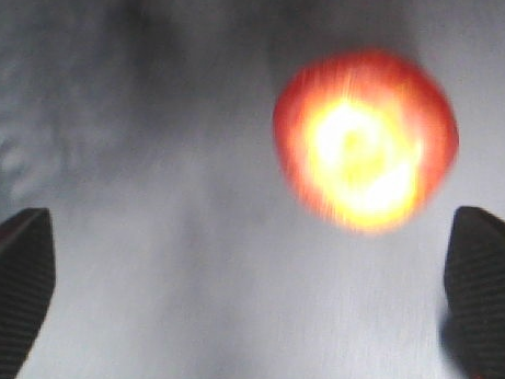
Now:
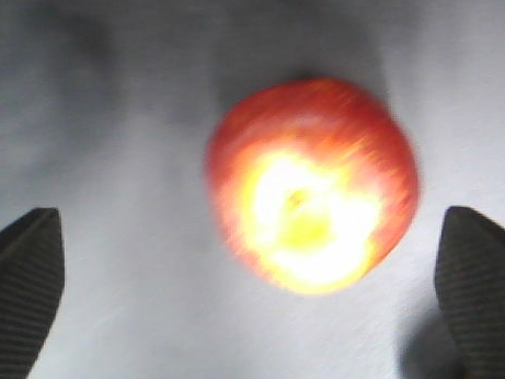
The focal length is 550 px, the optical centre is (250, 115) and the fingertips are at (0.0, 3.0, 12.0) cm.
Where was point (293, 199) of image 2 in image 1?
[350, 140]
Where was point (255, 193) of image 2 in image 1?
[318, 133]
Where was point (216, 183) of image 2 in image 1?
[283, 129]
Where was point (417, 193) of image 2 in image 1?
[455, 144]
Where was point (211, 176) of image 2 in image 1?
[280, 125]
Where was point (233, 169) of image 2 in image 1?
[299, 114]
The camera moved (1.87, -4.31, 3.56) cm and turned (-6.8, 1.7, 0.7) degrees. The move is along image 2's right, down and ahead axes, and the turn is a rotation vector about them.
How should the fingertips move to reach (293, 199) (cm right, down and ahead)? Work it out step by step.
Same point in image 1: (350, 140)
Lens distortion: small
With the camera's turn undone = (350, 140) rotated by (6.8, -1.7, -0.7) degrees = (333, 74)
Disparity in y = 74 − 199 = -125 px
Pixels from centre = 74 − 115 = -41 px
Depth = (focal length × move down − pixels from centre × move ahead) ÷ disparity = (550 × (-4.31) − (-41) × 3.56) ÷ (-125) = (-2370.5 − (-145.96)) ÷ (-125) = -2224.54 ÷ (-125) = 17.8 cm
Right of the camera = (x − centre x) × depth ÷ focal length = (293 − 250) × 17.8 ÷ 550 = 1.4 cm
Down from the camera = (y − centre y) × depth ÷ focal length = (199 − 115) × 17.8 ÷ 550 = 2.7 cm
Offset = (right, down, depth) − fingertips = (1.4, 2.7, 17.8) − (0.0, 3.0, 12.0) = (1.4, -0.3, 5.8) cm
Between the fingers? no
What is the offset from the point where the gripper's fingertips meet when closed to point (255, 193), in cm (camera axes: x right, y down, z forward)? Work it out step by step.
Same point in image 1: (318, 133)
Lens distortion: small
With the camera's turn undone = (318, 133) rotated by (6.8, -1.7, -0.7) degrees = (301, 67)
Disparity in y = 67 − 193 = -126 px
Pixels from centre = 67 − 115 = -48 px
Depth = (focal length × move down − pixels from centre × move ahead) ÷ disparity = (550 × (-4.31) − (-48) × 3.56) ÷ (-126) = (-2370.5 − (-170.88)) ÷ (-126) = -2199.62 ÷ (-126) = 17.5 cm
Right of the camera = (x − centre x) × depth ÷ focal length = (255 − 250) × 17.5 ÷ 550 = 0.2 cm
Down from the camera = (y − centre y) × depth ÷ focal length = (193 − 115) × 17.5 ÷ 550 = 2.5 cm
Offset = (right, down, depth) − fingertips = (0.2, 2.5, 17.5) − (0.0, 3.0, 12.0) = (0.2, -0.5, 5.5) cm
Between the fingers? no
